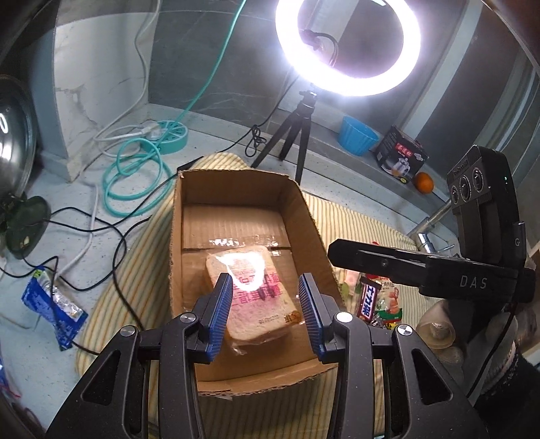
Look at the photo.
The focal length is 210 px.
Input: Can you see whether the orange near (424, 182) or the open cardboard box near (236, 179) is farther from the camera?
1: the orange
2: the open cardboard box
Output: 1
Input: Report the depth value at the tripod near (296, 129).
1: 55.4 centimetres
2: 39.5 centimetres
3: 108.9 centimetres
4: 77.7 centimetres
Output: 2
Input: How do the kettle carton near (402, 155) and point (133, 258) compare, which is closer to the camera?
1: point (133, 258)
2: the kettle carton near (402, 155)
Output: 1
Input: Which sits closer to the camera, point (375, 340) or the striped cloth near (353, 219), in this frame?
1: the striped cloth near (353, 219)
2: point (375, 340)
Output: 2
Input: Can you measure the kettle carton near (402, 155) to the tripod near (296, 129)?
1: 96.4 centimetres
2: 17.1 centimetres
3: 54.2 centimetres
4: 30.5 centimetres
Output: 4
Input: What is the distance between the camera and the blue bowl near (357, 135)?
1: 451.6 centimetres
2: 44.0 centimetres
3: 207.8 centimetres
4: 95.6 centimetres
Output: 2
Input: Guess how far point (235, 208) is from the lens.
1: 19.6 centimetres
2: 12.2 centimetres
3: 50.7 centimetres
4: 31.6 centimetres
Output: 4
